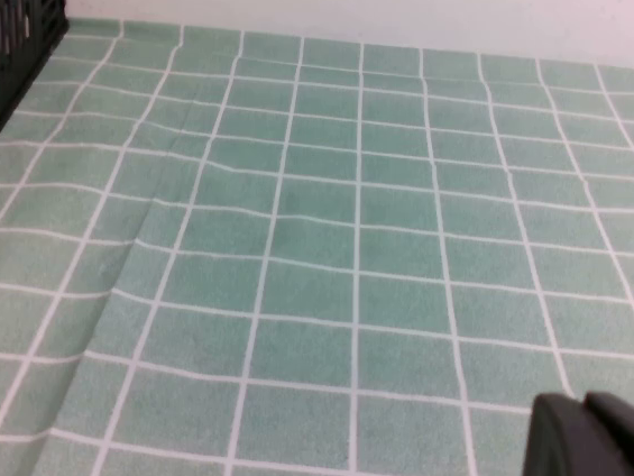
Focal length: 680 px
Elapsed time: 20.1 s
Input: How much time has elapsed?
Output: 20.1 s
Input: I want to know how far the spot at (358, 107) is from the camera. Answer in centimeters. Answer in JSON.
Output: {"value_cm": 44.4}
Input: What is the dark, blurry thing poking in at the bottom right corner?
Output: Part of the gripper
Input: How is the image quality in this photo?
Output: The scene is evenly lit, and the image is a little soft and grainy.
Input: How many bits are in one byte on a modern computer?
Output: Eight
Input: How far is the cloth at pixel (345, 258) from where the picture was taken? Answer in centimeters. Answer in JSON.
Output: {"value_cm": 32.5}
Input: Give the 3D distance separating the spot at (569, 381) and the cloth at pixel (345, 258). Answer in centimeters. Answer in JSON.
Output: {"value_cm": 11.1}
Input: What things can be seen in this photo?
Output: A green sheet with a white grid, a pale surface beyond it, a dark object in the top left corner and dark gripper parts at the bottom right.
